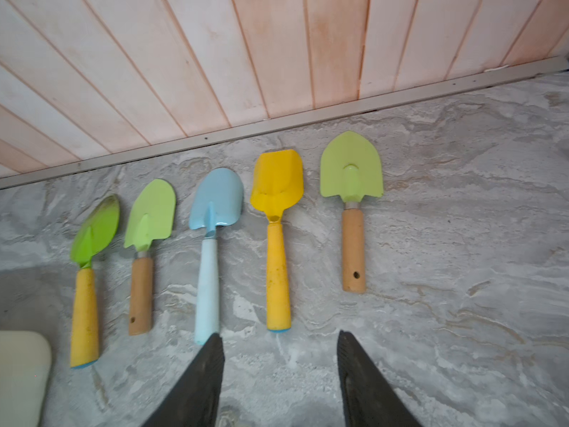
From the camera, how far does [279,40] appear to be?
265 mm

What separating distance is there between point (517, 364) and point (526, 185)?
16.6 cm

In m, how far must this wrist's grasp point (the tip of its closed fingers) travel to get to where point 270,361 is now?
0.177

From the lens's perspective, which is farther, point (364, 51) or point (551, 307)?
point (364, 51)

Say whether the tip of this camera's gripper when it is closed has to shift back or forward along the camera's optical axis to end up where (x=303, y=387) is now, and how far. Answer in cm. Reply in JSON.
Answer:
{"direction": "forward", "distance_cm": 13.8}

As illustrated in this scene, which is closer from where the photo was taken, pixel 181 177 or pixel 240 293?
pixel 240 293

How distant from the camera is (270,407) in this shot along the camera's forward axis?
233 mm

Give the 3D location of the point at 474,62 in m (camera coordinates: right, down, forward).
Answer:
(0.237, -0.175, 0.297)

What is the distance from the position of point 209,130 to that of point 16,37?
0.217 metres

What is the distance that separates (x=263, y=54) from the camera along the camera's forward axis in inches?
10.95

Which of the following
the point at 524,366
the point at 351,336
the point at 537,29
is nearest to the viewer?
the point at 351,336

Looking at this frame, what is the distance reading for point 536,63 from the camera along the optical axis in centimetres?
29.8

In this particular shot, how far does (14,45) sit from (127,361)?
349 millimetres

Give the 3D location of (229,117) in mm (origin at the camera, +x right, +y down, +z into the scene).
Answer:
(-84, -136, 360)

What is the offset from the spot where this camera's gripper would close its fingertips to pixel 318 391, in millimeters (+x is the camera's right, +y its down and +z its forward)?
(32, 109, 134)

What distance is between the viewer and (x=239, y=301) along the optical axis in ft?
0.890

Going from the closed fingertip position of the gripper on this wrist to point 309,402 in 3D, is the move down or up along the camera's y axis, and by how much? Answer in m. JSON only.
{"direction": "down", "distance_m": 0.118}

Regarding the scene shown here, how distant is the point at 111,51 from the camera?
26.6 cm

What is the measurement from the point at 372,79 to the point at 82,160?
0.488m

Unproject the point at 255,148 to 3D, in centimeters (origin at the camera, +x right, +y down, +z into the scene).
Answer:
(-4.1, -8.5, 33.4)

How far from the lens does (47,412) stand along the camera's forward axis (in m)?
0.272

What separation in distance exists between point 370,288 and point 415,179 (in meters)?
0.129

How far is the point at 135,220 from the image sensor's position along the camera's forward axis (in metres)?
0.320

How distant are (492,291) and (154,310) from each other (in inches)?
14.22

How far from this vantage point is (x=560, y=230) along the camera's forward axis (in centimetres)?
23.5

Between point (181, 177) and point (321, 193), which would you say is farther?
point (181, 177)

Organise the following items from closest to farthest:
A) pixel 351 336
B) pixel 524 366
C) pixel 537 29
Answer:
pixel 351 336, pixel 524 366, pixel 537 29
